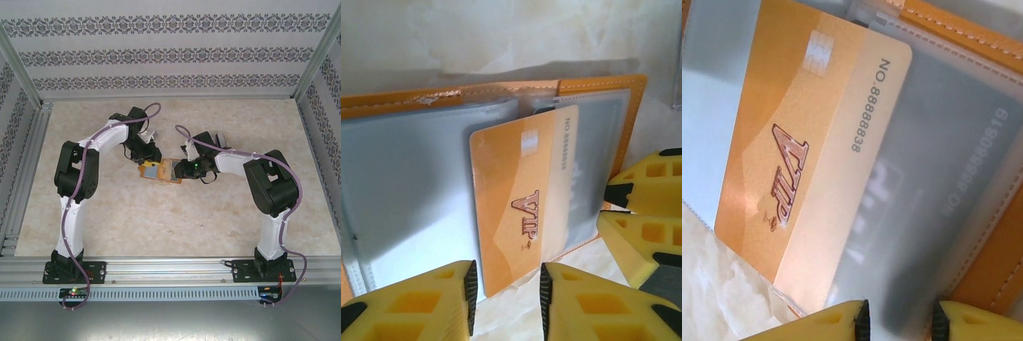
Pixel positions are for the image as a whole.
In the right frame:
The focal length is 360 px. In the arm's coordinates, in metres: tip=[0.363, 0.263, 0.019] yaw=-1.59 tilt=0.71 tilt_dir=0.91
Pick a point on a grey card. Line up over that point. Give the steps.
Grey card: at (965, 159)
Spot straight below the gripper: (905, 316)
Error right in the picture: about 0.016 m
Error up in the picture: about 0.040 m
Picture right, in the arm's axes = (cos(yaw), sin(yaw)) = (cos(-1.59), sin(-1.59)) = (-0.019, -1.000)
Picture up, in the arm's axes = (-sin(yaw), cos(yaw)) = (1.000, -0.019)
Move = error right * picture right + error up * picture up = 0.016 * (-0.019, -1.000) + 0.040 * (1.000, -0.019) = (0.040, -0.017) m
Target = tip + move = (0.363, 0.263) + (0.040, -0.017) = (0.403, 0.246) m
Length of the move = sqrt(0.040^2 + (-0.017)^2) = 0.043 m
Lined up before moving (within 0.02 m)? 0.043 >= 0.02, so no
